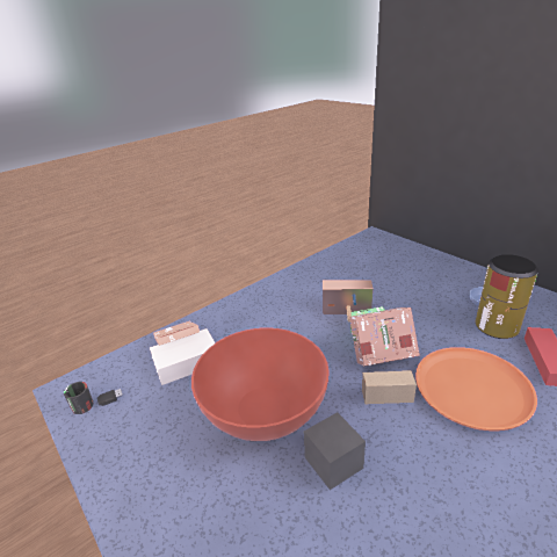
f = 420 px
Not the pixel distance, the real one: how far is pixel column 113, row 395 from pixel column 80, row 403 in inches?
around 1.8 in
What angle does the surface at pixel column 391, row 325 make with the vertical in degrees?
around 35 deg
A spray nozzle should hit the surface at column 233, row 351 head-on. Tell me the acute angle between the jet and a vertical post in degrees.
around 70 deg
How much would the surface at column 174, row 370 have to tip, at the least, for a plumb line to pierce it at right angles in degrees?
around 89 deg
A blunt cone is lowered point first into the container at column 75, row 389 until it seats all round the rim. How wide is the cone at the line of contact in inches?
around 1.1 in
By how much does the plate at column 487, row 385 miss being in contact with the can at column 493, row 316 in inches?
around 2.1 in
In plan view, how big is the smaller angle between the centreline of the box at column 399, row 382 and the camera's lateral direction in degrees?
around 0 deg
